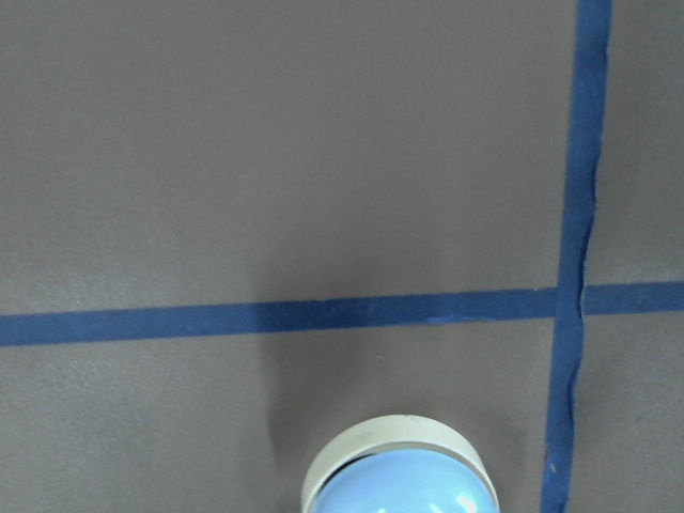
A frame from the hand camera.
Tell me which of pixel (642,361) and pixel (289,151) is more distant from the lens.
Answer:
pixel (642,361)
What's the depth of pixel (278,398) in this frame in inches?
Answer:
6.5 inches
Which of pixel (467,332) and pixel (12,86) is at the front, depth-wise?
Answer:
pixel (12,86)
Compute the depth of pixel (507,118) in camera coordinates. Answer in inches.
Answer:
5.7 inches
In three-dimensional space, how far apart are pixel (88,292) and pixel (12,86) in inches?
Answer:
2.4 inches
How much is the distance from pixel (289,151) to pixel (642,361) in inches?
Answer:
5.4 inches
